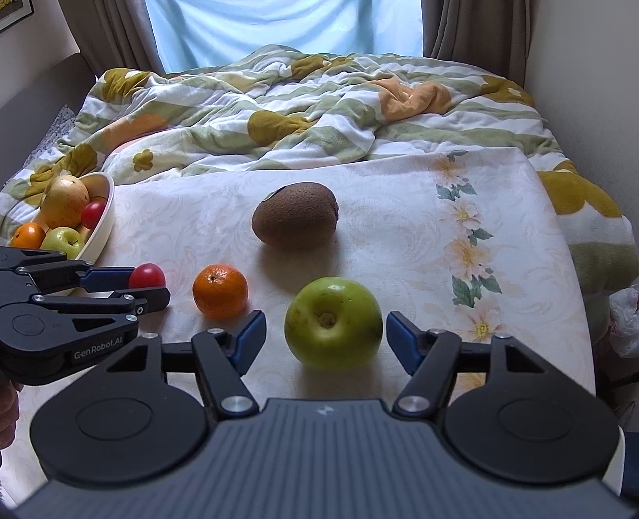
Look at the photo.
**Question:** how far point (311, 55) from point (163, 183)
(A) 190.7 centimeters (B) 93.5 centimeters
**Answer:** B

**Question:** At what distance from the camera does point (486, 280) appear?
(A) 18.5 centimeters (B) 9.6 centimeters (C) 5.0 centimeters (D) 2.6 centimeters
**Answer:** A

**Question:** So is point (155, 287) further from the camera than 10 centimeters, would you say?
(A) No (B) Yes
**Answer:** B

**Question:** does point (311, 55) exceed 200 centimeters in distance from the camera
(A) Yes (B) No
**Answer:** B

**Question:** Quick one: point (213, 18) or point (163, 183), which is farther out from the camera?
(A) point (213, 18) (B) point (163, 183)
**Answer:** A

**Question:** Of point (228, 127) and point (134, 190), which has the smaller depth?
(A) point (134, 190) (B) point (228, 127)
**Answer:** A

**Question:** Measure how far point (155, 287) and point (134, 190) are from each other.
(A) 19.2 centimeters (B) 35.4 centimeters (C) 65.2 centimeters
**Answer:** A

